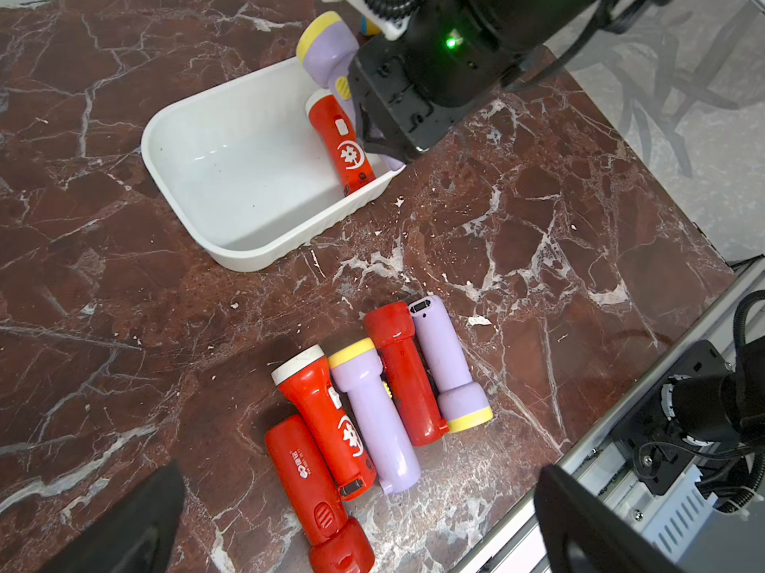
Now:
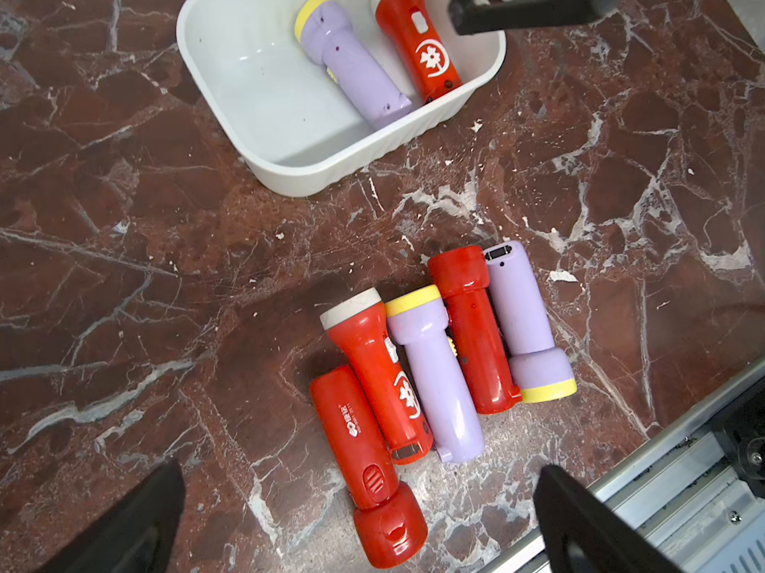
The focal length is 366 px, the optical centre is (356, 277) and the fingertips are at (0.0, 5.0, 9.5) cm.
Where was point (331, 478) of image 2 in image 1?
[288, 522]
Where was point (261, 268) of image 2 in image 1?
[218, 335]
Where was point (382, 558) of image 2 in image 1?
out of view
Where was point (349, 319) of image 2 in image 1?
[296, 373]
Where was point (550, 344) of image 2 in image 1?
[468, 379]
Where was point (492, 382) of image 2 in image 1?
[423, 418]
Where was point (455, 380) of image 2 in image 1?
[392, 418]
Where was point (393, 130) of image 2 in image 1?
[325, 215]
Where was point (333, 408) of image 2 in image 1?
[285, 455]
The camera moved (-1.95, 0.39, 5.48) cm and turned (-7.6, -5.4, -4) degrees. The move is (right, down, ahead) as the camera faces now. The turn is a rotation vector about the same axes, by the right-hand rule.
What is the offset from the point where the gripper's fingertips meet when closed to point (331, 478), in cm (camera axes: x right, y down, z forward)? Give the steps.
Match in image 1: (288, 522)
Lens distortion: small, but non-square pixels can throw off triangulation
Depth ≈ 27.5 cm
Right of the camera ≈ -1.9 cm
Down from the camera ≈ 14.1 cm
Offset = (right, down, depth) - fingertips = (-1.9, 14.1, 27.5) - (0.0, 5.0, 9.5) = (-1.9, 9.1, 18.0) cm
Would closing now pinch that exact spot? no
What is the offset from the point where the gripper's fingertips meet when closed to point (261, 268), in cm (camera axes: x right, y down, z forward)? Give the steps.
Match in image 1: (218, 335)
Lens distortion: small
With the camera's turn undone = (218, 335) rotated by (7.6, 5.4, 4) degrees = (255, 277)
Shift in y = 277 - 268 = 9 px, too small to triangulate
Depth ≈ 30.0 cm
Right of the camera = (x - centre x) · depth / focal length = (261 - 356) · 30.0 / 366 = -7.8 cm
Down from the camera = (y - centre y) · depth / focal length = (268 - 277) · 30.0 / 366 = -0.7 cm
Offset = (right, down, depth) - fingertips = (-7.8, -0.7, 30.0) - (0.0, 5.0, 9.5) = (-7.8, -5.7, 20.5) cm
Would closing now pinch that exact spot? no
